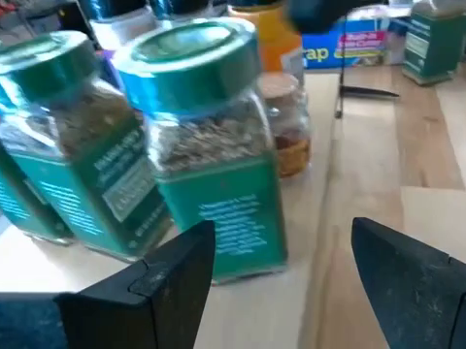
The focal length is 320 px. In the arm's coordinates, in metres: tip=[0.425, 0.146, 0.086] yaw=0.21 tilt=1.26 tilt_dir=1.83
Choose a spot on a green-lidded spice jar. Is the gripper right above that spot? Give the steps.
Green-lidded spice jar: pixel (187, 66)
Spot straight below the gripper: (294, 303)
Offset right in the image: about -0.018 m
Offset up in the image: about 0.010 m
Image right, in the arm's axes = (cos(yaw), sin(yaw)) = (cos(0.21), sin(0.21)) = (0.978, 0.208)
Image up, in the arm's axes = (-sin(yaw), cos(yaw)) = (-0.208, 0.978)
Move = offset right * image right + offset up * image up = -0.018 * (0.978, 0.208) + 0.010 * (-0.208, 0.978) = (-0.020, 0.006) m
Goal = tip + move = (0.425, 0.146) + (-0.020, 0.006) = (0.405, 0.152) m
Distance to move = sqrt((-0.020)^2 + 0.006^2) = 0.021 m
Lined up (within 0.02 m)? 0.021 >= 0.02, so no
